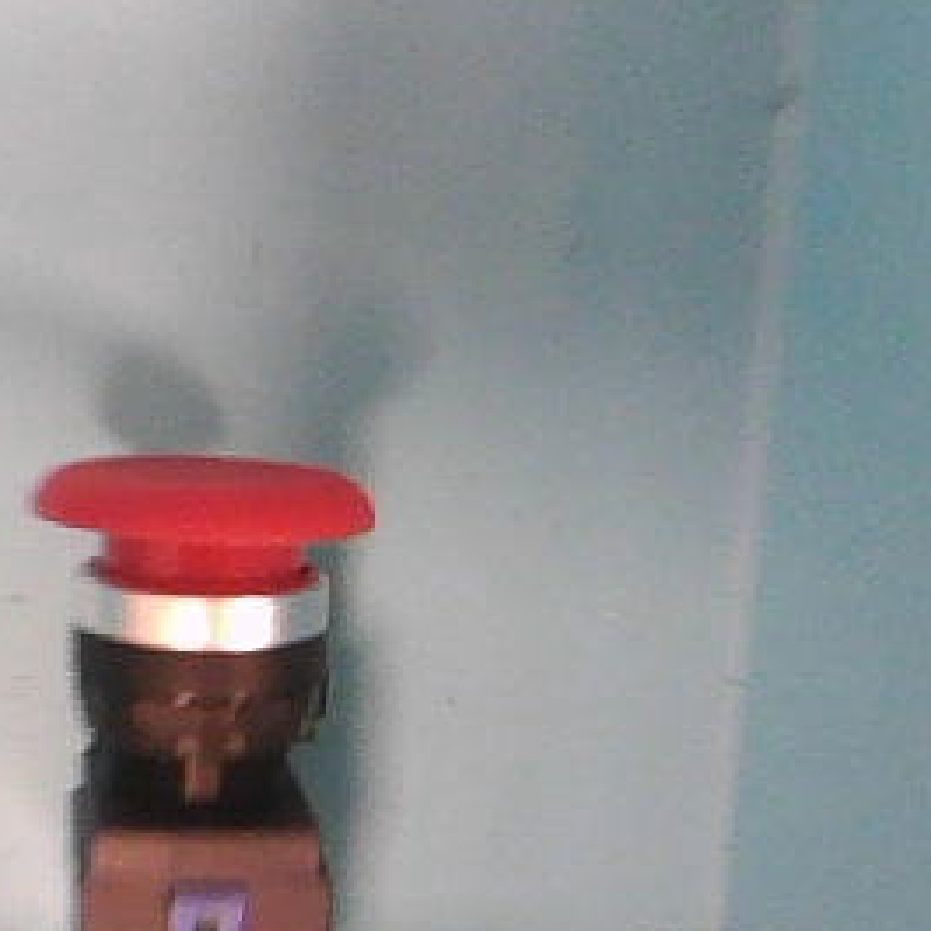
Prompt: Longest visible extent of the red button? Give it in cm.
Response: Around 3.6 cm long.

Prompt: How broad is the red button? Give it in cm.
Response: Around 1.6 cm, I'd say.

Prompt: Checking: how far is the red button from my camera right now? Give it in cm.
Response: Approximately 19.0 cm.

